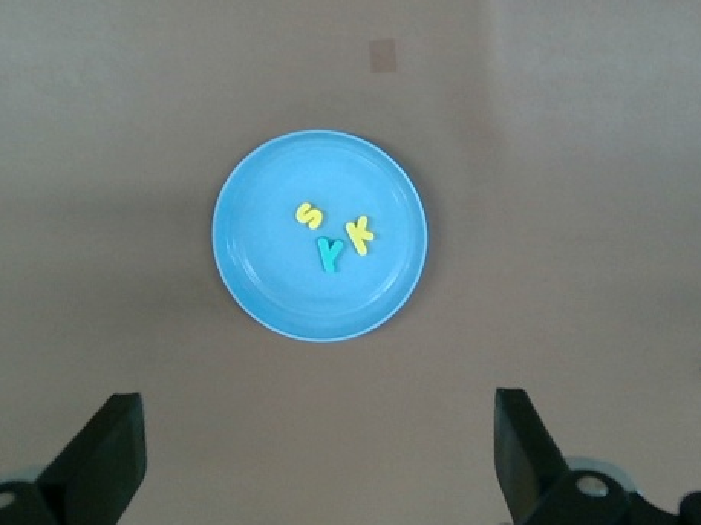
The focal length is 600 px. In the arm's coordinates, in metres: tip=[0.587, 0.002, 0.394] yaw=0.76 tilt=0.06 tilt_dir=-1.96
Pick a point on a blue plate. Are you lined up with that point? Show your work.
Blue plate: at (271, 259)
Going straight down, the gripper lands at: (373, 196)
Error right in the picture ≈ -0.098 m
Error up in the picture ≈ -0.059 m
Picture right, in the arm's axes = (cos(yaw), sin(yaw)) = (cos(0.76), sin(0.76)) = (0.725, 0.689)
Picture up, in the arm's axes = (-sin(yaw), cos(yaw)) = (-0.689, 0.725)
Move = error right × picture right + error up × picture up = -0.098 × (0.725, 0.689) + (-0.059) × (-0.689, 0.725) = (-0.030, -0.110) m
Goal = tip + move = (0.587, 0.002) + (-0.030, -0.110) = (0.557, -0.108) m
Distance to move = √((-0.030)² + (-0.110)²) = 0.114 m
Lined up (within 0.02 m)? 0.114 ≥ 0.02, so no
